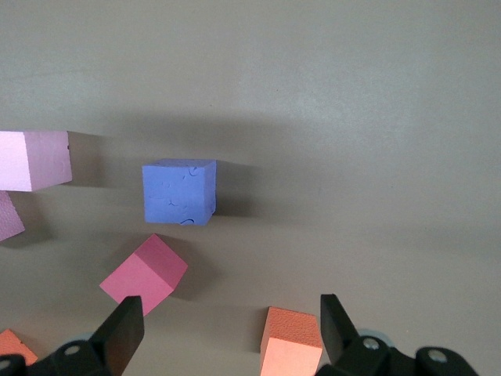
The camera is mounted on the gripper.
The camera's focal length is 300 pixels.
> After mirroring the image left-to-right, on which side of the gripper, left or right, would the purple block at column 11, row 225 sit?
right
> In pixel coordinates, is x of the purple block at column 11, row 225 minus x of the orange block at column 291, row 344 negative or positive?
negative
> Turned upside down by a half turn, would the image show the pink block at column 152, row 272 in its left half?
no
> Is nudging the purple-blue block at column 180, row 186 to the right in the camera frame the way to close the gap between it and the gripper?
yes
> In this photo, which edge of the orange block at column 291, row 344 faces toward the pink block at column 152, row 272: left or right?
left
